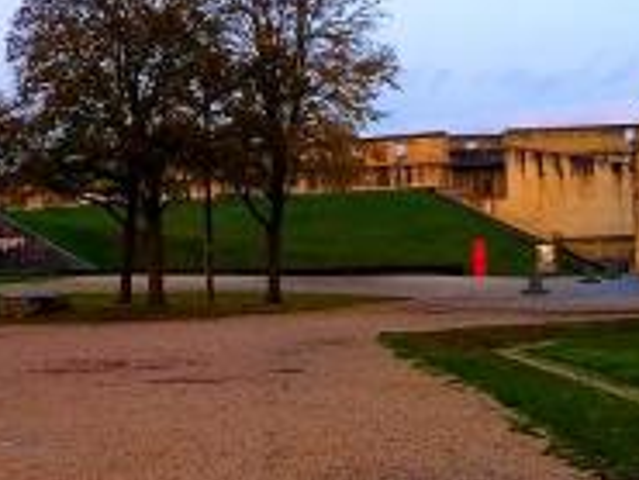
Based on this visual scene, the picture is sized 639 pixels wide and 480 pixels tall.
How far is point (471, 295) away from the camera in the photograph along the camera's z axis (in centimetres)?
4021

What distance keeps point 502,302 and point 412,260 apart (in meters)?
20.1

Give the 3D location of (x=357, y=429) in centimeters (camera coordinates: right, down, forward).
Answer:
(32, 173, 1325)

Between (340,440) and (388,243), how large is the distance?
48.2 meters

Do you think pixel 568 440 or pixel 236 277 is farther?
pixel 236 277

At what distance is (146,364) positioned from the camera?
828 inches

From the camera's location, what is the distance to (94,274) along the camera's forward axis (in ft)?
181

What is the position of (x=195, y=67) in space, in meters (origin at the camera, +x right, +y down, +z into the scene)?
(-3.03, -4.22, 34.47)

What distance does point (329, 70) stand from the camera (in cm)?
3758

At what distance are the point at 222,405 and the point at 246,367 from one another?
491 centimetres

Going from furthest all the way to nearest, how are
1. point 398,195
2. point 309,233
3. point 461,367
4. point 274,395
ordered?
point 398,195 → point 309,233 → point 461,367 → point 274,395

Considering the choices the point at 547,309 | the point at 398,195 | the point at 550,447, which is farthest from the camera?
the point at 398,195

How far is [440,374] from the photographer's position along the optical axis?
18860 millimetres

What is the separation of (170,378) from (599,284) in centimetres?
2848

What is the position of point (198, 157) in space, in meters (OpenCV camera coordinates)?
(-2.96, -2.03, 34.59)

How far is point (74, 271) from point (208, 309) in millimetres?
22616

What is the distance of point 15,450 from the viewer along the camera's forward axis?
11844 millimetres

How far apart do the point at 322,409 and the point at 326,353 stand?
7581mm

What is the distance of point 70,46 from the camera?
33.6 meters

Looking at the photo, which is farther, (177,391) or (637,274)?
(637,274)

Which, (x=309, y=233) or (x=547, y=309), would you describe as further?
(x=309, y=233)

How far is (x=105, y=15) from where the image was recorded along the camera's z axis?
111ft

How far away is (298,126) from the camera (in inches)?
1468
